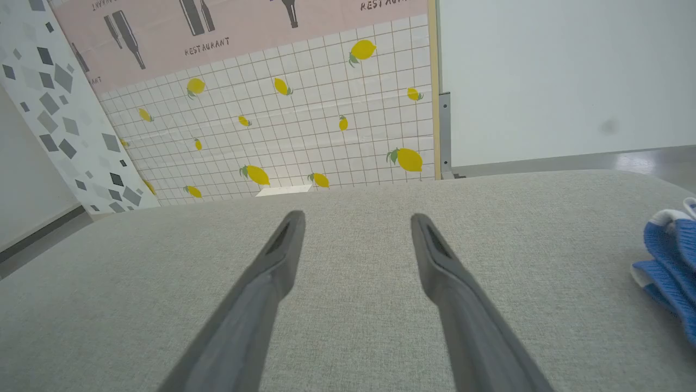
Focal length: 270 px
measured depth of the point at column 333, row 53 = 79.0cm.
measured distance the pink poster at column 228, row 32 to the bare white wall at column 554, row 75 = 104.6cm.
point-to-point distance the point at column 574, row 375–the point at column 142, row 250 = 49.9cm.
the bare white wall at column 554, row 75 depth from viewpoint = 85.6cm.
camera range to the pink poster at column 228, row 32 = 81.3cm.
